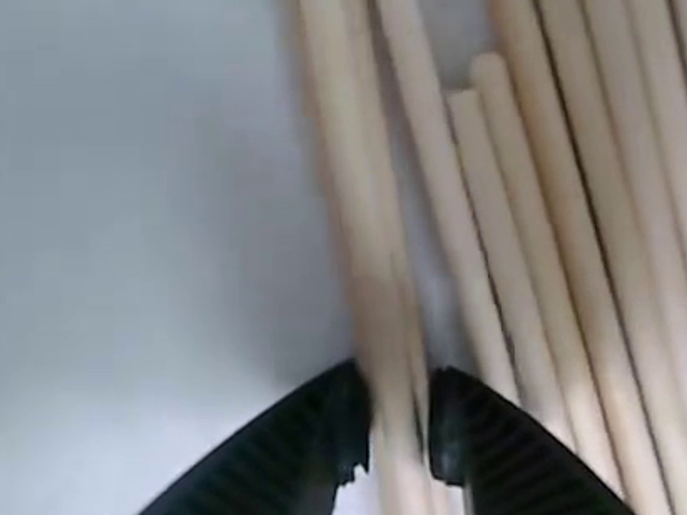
- What's the range from the camera to the spot at (567, 283)?
[A] 0.230 m
[B] 0.059 m
[C] 0.030 m
[D] 0.117 m
- D
- How much distance lies between the others located at (625, 211) and the spot at (380, 221), point to point?
[A] 0.024 m
[B] 0.038 m
- B
- The others located at (625, 211): less than 0.26 m from camera?
[A] Yes
[B] No
- A
- What's the camera's distance to the spot at (226, 178)?
[A] 0.112 m
[B] 0.162 m
- A
- Please identify which of the spot at (482, 323) and the spot at (498, 494) is nearest the camera.
[A] the spot at (498, 494)
[B] the spot at (482, 323)
- A
- Guess how far the spot at (274, 82) is from the lens.
[A] 0.110 m
[B] 0.155 m
- A
- Length of the straight line joining the spot at (226, 178) and the spot at (567, 283)?
[A] 0.055 m
[B] 0.029 m
- A
